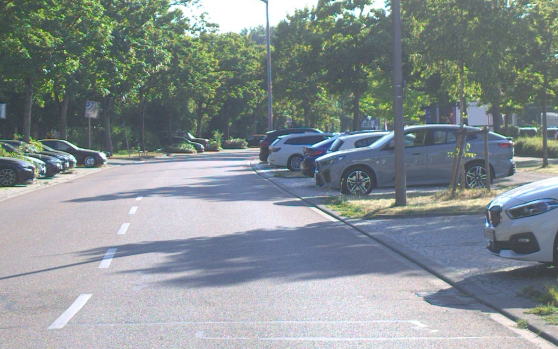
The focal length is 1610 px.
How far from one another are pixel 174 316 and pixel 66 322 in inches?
39.7

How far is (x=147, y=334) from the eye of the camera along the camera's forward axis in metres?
12.8

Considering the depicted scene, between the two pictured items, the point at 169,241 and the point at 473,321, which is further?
the point at 169,241

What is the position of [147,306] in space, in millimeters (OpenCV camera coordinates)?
(-1252, 1240, 15263)

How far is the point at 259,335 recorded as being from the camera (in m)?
12.8

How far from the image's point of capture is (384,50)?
51258 mm

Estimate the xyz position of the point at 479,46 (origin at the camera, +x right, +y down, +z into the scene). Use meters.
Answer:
(4.03, -2.55, 32.30)

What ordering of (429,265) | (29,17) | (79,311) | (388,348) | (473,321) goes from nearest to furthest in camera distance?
(388,348) < (473,321) < (79,311) < (429,265) < (29,17)

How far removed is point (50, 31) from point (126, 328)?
45859 mm

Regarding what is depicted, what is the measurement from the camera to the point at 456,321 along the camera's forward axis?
1372 centimetres

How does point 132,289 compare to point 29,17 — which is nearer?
point 132,289

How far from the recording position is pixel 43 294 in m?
16.5

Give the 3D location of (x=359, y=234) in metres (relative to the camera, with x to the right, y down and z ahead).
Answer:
(1.26, 0.92, 25.09)

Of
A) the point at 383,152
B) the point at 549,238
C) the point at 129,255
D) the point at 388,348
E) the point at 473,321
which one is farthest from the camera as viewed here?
the point at 383,152

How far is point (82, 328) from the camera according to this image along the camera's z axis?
43.6ft

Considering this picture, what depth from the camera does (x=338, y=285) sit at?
16990 millimetres

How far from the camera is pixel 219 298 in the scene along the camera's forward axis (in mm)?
15761

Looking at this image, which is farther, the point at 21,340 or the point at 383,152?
the point at 383,152

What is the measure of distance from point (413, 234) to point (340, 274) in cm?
626

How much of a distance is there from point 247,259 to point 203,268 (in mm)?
1063

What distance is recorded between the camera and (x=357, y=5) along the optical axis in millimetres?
52818

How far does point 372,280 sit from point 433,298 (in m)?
1.96

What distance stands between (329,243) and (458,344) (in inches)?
428
